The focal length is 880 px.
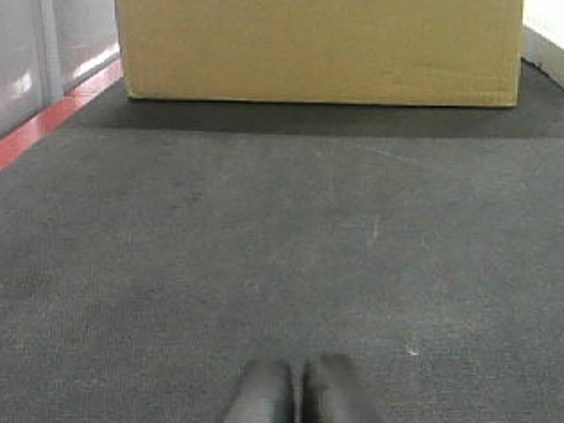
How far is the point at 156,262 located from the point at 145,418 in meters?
0.187

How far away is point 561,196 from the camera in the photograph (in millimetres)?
717

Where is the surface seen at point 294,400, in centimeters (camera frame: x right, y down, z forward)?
(0.1, 2.4, 11.1)

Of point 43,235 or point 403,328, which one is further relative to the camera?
point 43,235

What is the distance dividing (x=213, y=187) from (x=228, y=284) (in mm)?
193

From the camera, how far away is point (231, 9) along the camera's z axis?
97.2 centimetres

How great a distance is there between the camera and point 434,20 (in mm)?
947

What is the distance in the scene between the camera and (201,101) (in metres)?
1.033

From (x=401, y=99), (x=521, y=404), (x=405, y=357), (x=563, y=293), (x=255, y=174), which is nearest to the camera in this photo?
(x=521, y=404)

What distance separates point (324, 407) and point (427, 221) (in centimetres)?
57.9

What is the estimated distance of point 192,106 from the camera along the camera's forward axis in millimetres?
1011

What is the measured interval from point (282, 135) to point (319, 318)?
39.7cm

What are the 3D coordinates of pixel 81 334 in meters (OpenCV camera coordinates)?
(-0.118, 0.072, 0.521)

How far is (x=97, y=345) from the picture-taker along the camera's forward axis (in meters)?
0.509

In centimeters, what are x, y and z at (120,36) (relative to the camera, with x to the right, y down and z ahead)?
(-18.4, -19.9, 100.7)

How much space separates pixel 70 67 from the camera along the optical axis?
116.9 cm

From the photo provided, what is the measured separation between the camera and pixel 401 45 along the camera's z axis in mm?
962

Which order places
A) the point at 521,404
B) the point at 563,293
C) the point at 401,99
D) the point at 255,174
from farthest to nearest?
the point at 401,99 → the point at 255,174 → the point at 563,293 → the point at 521,404

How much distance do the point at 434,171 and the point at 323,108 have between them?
0.245 m

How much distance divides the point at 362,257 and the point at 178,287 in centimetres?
13.1

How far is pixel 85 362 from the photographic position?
1.615ft

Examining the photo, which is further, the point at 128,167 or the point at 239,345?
the point at 128,167

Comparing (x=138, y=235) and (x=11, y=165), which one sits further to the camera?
(x=11, y=165)
